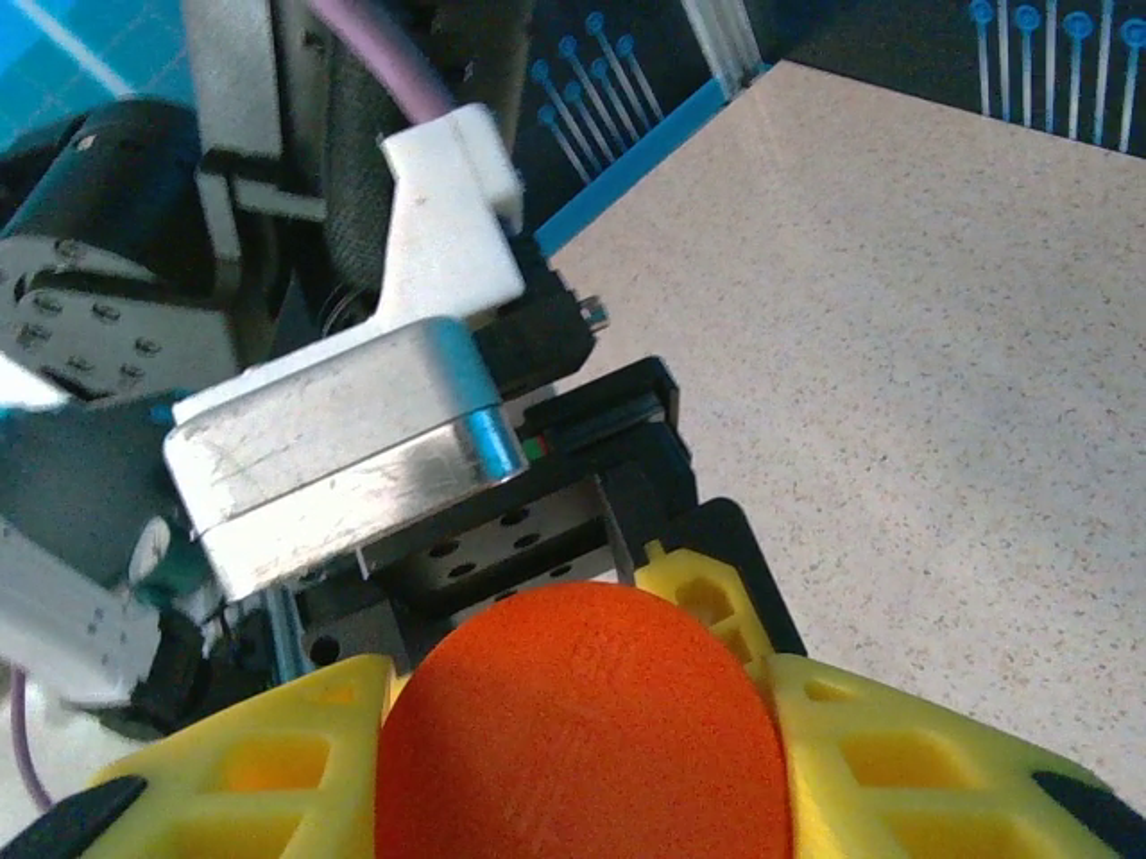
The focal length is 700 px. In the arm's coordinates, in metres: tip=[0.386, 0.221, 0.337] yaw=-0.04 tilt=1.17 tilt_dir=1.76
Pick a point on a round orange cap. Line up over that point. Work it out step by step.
Round orange cap: at (582, 734)
Going straight down, the gripper lands at: (586, 696)
Offset right in the picture ≈ 0.008 m
Offset up in the picture ≈ -0.010 m
Picture right, in the arm's axes = (cos(yaw), sin(yaw)) = (cos(-0.04), sin(-0.04)) = (0.999, -0.040)
Picture up, in the arm's axes = (-sin(yaw), cos(yaw)) = (0.040, 0.999)
Move = offset right × picture right + offset up × picture up = 0.008 × (0.999, -0.040) + (-0.010) × (0.040, 0.999) = (0.008, -0.010) m
New position = tip + move = (0.386, 0.221) + (0.008, -0.010) = (0.394, 0.211) m
Distance to move = √(0.008² + (-0.010)²) = 0.013 m
Lined up before moving (within 0.02 m)? 0.013 < 0.02, so yes
